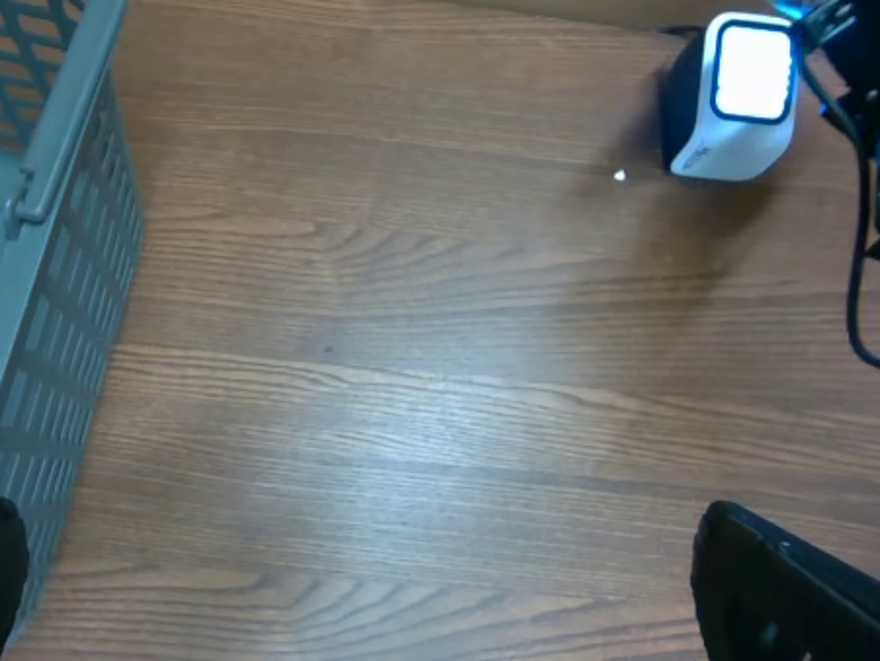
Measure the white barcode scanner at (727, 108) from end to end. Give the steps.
Actual span: about 14.1 cm
Edge pixels: (722, 178), (735, 12)
Apparent span = sqrt((735 - 722)^2 + (178 - 12)^2) = 167 px
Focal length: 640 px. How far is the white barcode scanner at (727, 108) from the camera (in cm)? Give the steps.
Distance = focal length * actual span / apparent span = 640 * 14.1 / 167 = 54.0 cm
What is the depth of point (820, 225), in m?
0.597
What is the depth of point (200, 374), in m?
0.509
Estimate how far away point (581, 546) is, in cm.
49.7
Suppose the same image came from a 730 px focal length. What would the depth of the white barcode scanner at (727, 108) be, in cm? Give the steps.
Distance = focal length * actual span / apparent span = 730 * 14.1 / 167 = 61.6 cm
